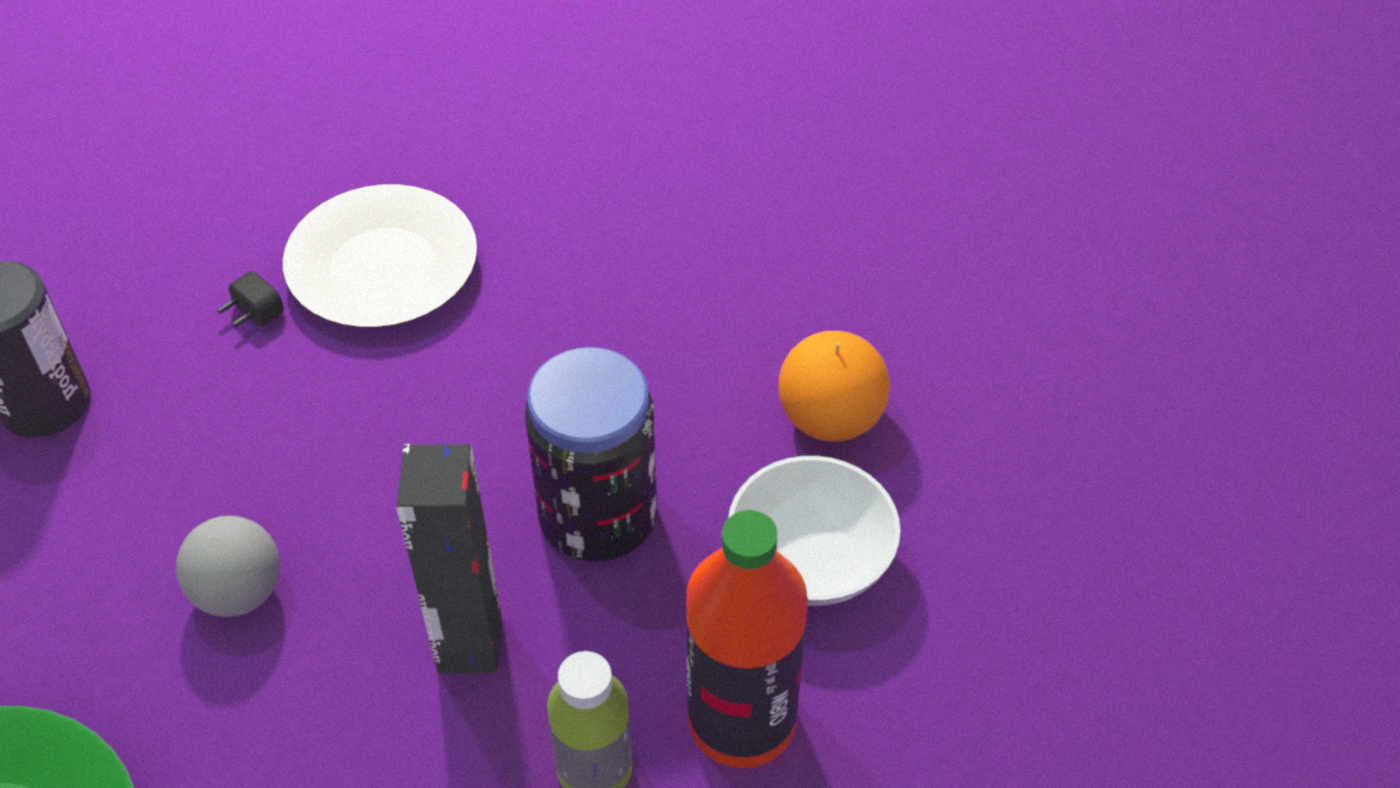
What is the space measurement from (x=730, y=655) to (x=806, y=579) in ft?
0.649

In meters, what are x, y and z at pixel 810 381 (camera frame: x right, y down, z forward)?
(0.076, -0.009, 1.173)

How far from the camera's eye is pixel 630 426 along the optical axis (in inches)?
41.66

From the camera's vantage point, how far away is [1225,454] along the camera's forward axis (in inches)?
47.81

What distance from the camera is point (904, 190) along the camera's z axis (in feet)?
4.517

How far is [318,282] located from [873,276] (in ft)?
1.396

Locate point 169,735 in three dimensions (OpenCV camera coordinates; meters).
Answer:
(-0.335, 0.216, 1.079)

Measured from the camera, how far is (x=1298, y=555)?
45.74 inches

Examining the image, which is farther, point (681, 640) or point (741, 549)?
point (681, 640)

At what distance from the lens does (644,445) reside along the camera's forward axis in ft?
3.551

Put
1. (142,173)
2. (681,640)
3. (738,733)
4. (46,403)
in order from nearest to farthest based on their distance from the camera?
1. (738,733)
2. (681,640)
3. (46,403)
4. (142,173)

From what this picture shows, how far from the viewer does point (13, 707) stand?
1066mm

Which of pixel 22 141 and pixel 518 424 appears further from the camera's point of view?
pixel 22 141

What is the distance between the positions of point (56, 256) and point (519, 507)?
445 mm

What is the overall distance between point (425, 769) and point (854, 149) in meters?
0.629

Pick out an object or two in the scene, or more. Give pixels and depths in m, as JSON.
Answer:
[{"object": "bottle", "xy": [590, 725], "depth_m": 0.982}, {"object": "ball", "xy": [228, 566], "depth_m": 1.086}]

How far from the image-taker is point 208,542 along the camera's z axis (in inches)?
42.95

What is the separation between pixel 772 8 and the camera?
151.6 cm
